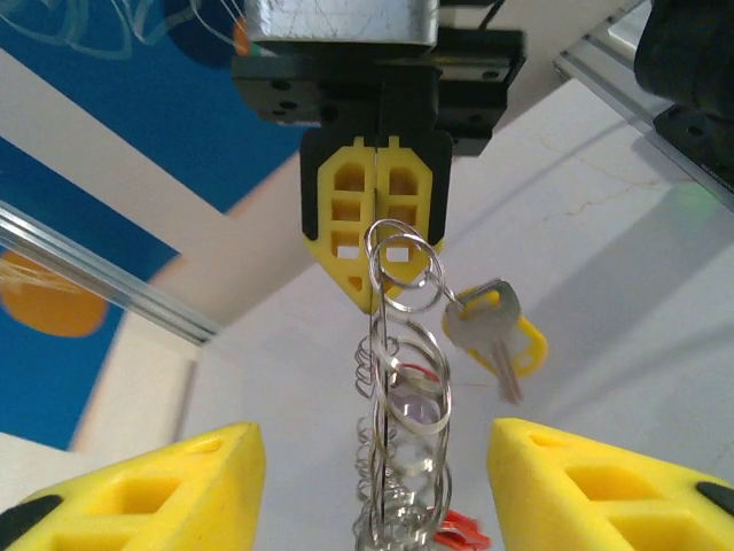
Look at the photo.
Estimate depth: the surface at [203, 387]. Depth: 71.2 cm.
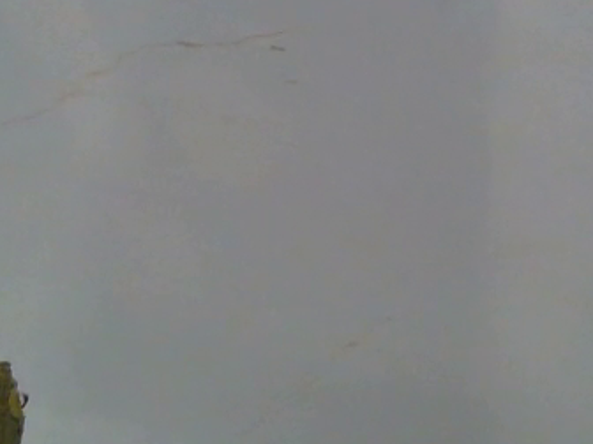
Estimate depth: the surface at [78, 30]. Depth: 31.7 cm.
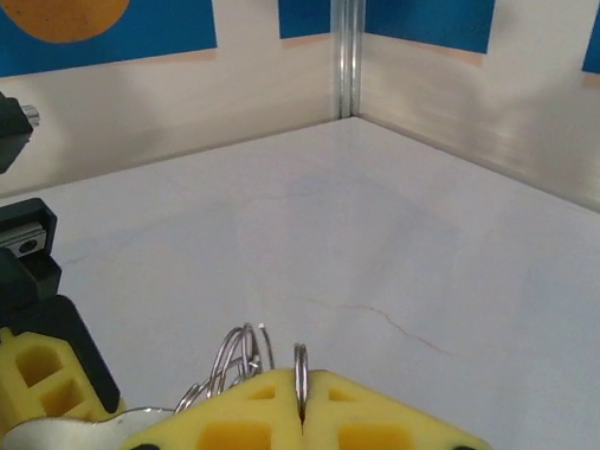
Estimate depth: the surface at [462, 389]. Depth: 29.7 cm.
